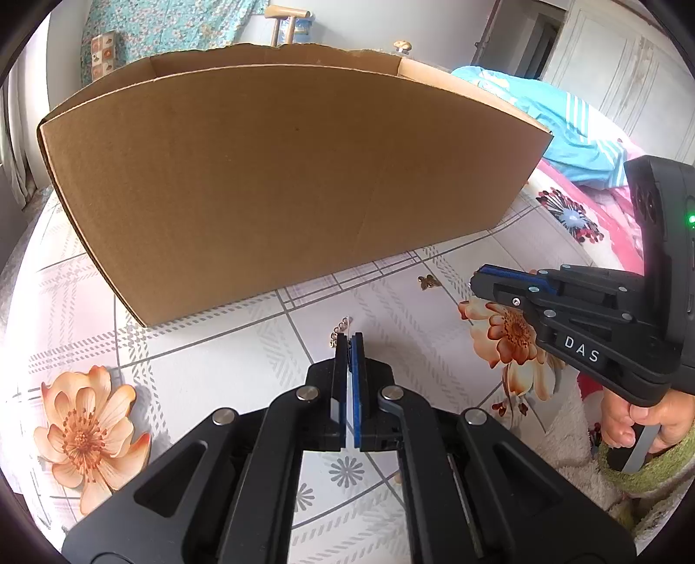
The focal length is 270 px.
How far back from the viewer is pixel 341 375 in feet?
0.293

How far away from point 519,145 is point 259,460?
0.671 feet

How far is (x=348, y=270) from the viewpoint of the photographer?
163mm

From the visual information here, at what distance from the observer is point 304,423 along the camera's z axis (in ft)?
0.230

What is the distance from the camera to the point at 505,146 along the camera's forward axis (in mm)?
128

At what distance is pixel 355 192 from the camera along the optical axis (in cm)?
10.9

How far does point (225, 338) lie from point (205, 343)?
0.011 m

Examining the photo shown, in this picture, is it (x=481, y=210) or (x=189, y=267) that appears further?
(x=481, y=210)

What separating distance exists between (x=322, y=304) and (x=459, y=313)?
8.8 cm

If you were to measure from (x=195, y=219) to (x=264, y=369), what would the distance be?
74mm

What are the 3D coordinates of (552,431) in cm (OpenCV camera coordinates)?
(13.3, 10.2, 11.4)

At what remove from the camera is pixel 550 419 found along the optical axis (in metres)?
0.120

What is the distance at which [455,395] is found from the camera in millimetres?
125

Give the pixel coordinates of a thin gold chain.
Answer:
(339, 329)

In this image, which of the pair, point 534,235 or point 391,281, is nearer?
point 391,281

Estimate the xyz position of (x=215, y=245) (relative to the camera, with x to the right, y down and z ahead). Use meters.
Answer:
(-0.053, -0.012, 0.094)

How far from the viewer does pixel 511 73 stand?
6.937 feet

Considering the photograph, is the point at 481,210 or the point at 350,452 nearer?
the point at 350,452
